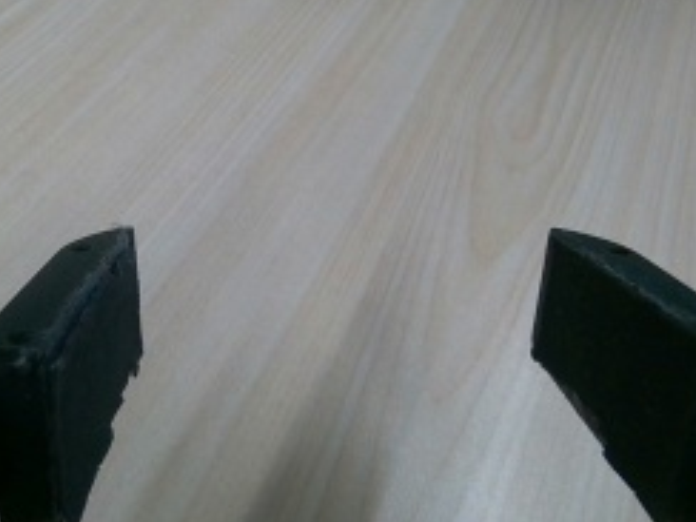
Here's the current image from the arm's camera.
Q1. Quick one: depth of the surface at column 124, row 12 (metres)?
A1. The surface at column 124, row 12 sits about 0.189 metres away.

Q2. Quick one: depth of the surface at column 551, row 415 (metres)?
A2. The surface at column 551, row 415 sits about 0.154 metres away.

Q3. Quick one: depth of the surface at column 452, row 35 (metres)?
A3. The surface at column 452, row 35 sits about 0.220 metres away.

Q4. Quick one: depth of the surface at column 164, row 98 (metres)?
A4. The surface at column 164, row 98 sits about 0.175 metres away.

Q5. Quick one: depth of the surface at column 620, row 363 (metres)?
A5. The surface at column 620, row 363 sits about 0.085 metres away.

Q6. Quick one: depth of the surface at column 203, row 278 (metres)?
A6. The surface at column 203, row 278 sits about 0.149 metres away.

